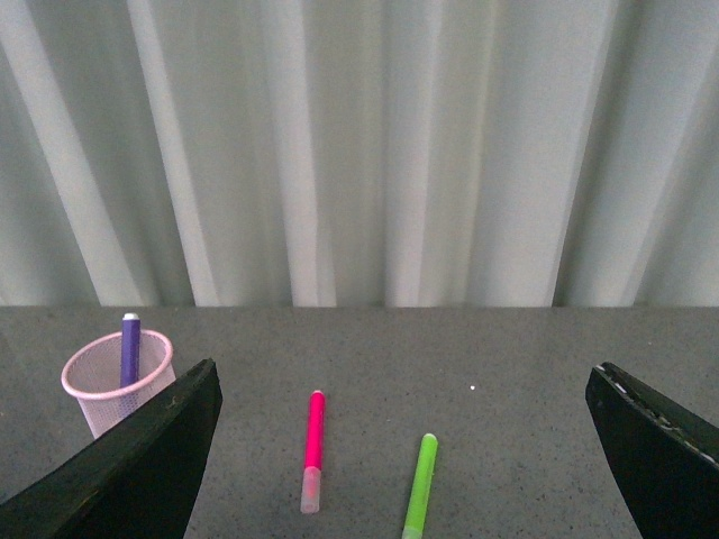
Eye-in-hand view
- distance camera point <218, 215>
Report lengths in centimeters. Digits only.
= 58.9
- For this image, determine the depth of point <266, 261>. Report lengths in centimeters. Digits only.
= 67.7
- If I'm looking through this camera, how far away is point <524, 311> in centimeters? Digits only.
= 62.5
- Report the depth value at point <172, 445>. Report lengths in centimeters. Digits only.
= 8.0
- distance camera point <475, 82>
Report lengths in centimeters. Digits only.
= 52.9
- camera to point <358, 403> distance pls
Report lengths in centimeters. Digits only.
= 48.1
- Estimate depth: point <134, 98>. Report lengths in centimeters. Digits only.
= 55.2
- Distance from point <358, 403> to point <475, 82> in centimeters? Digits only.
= 39.6
